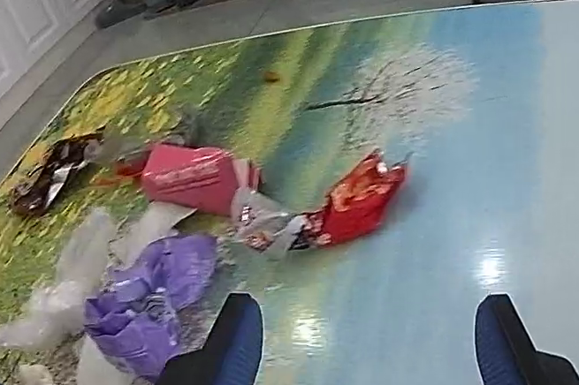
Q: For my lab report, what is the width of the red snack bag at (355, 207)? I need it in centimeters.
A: Roughly 3.1 cm.
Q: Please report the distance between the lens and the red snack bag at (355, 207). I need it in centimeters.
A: Roughly 27.9 cm.
